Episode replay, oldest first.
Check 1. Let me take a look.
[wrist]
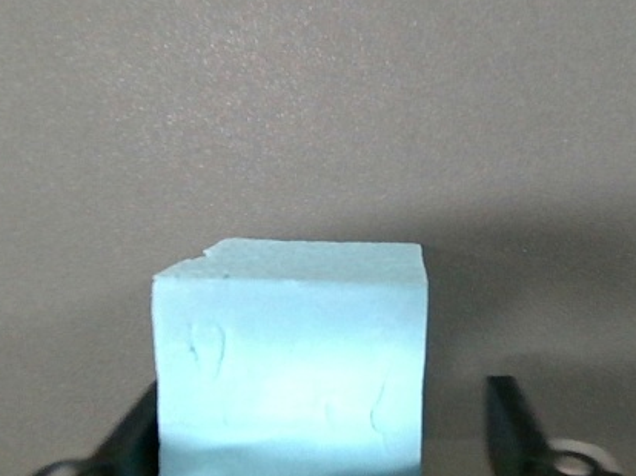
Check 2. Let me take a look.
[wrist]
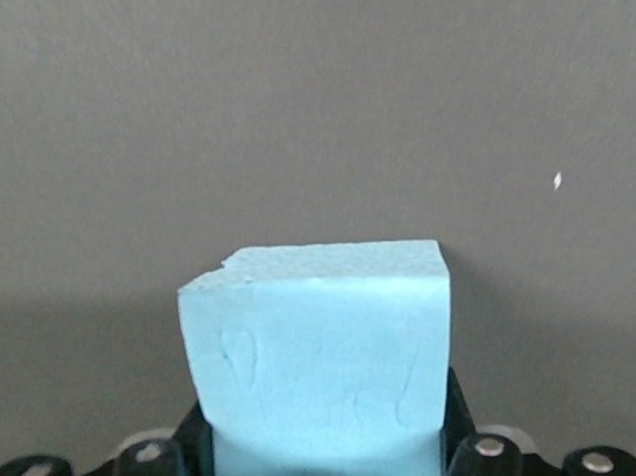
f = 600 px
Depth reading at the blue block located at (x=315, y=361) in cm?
Looks like 13.1 centimeters.
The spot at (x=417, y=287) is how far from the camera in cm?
Looks like 12.5 centimeters.
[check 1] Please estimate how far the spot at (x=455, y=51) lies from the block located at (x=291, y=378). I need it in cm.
It's about 10.2 centimeters.
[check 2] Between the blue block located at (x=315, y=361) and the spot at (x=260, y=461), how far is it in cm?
I get 2.7 centimeters.
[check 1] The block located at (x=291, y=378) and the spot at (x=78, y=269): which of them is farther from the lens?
Probably the spot at (x=78, y=269).
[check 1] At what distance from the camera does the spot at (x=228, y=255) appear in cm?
Maybe 14.5 centimeters.
